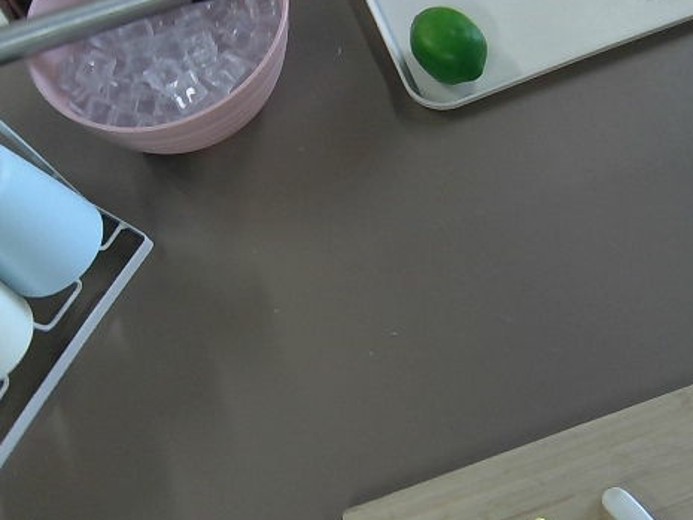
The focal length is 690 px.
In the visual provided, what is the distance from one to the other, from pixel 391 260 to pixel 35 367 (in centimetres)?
28.0

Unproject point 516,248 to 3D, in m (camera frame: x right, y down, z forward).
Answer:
(0.127, -0.009, 0.518)

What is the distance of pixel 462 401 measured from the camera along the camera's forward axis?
0.480m

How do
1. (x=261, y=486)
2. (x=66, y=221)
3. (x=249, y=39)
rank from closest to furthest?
(x=66, y=221) → (x=261, y=486) → (x=249, y=39)

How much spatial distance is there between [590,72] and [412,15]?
0.160m

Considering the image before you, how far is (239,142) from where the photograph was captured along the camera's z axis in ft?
1.909

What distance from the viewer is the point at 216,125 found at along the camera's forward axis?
509mm

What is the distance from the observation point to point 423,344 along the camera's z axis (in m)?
0.499

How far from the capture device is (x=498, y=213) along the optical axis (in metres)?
0.530

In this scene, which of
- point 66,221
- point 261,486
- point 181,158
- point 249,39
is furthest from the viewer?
point 181,158

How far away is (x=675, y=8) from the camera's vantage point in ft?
1.892

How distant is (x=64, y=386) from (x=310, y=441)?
0.191 m

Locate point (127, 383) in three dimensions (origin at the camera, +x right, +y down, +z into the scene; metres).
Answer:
(-0.162, 0.092, 0.515)

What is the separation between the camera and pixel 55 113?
0.614 m

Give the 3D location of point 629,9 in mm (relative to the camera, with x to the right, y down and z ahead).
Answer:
(238, -211, 582)

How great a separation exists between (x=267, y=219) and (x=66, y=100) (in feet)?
0.568

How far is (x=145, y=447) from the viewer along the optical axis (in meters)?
0.495

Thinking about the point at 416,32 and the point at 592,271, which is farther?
the point at 416,32

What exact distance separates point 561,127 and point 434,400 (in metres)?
0.242

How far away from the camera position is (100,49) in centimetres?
54.3

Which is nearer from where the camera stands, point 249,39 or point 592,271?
point 592,271

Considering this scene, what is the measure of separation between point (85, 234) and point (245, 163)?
6.30 inches

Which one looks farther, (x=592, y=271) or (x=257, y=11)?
(x=257, y=11)
